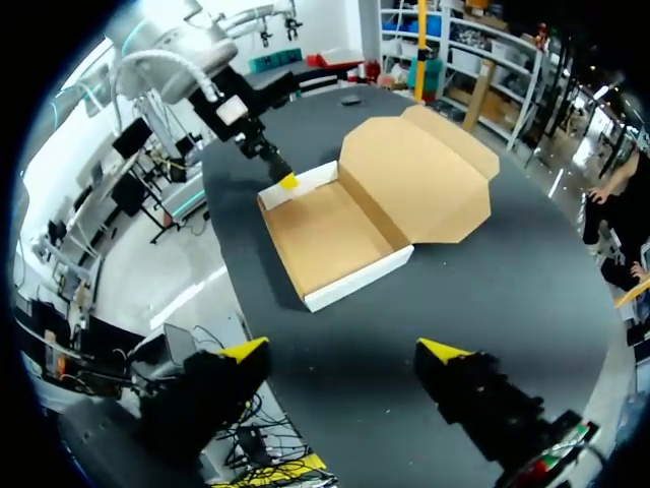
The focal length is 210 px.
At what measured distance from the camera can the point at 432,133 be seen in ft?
0.861

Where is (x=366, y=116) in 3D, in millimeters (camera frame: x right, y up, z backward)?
(74, 409, -500)

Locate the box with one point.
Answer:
(341, 238)

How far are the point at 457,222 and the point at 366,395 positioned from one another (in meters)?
0.231

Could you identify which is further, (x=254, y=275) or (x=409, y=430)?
(x=254, y=275)

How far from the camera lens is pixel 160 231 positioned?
139.7cm

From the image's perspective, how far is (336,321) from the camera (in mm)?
255

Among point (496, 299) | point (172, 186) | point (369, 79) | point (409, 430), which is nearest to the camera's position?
point (409, 430)

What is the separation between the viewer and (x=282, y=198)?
346 millimetres

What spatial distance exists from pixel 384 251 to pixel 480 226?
185 mm

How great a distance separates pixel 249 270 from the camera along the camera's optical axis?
0.299m

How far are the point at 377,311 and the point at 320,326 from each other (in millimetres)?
73

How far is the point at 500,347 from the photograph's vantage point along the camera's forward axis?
0.212m

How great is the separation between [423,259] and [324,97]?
70.0 centimetres

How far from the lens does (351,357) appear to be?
233 millimetres

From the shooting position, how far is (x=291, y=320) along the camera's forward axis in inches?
10.21

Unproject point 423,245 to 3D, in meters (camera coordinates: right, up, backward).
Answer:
(0.121, 0.022, -0.294)

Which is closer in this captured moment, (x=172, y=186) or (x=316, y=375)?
(x=316, y=375)
